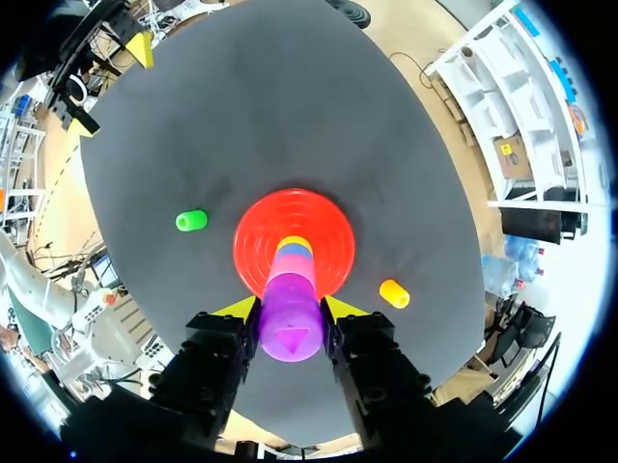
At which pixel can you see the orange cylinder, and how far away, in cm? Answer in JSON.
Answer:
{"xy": [395, 294], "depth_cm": 26.5}

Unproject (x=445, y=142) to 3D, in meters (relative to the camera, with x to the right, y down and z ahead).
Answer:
(0.983, -0.553, 1.009)

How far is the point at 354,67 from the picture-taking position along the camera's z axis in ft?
0.884

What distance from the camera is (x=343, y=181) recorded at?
289 mm

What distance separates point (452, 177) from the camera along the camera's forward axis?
0.295m

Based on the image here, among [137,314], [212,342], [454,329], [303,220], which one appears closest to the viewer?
[212,342]

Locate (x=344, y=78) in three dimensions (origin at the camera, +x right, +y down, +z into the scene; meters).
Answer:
(0.078, -0.247, 0.272)

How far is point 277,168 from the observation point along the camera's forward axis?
283 mm

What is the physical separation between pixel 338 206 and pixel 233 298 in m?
0.215

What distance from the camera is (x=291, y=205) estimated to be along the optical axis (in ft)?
0.873

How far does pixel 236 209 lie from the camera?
28.6 centimetres

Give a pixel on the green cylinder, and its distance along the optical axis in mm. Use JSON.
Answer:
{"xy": [191, 220], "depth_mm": 239}

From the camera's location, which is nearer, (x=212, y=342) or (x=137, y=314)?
(x=212, y=342)

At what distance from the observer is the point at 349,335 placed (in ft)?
0.239

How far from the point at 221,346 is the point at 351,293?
0.894 feet

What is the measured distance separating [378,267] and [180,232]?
31.9cm

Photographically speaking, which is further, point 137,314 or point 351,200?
point 137,314

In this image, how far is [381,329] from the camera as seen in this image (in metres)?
0.074

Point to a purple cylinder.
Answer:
[291,319]

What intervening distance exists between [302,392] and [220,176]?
1.451ft
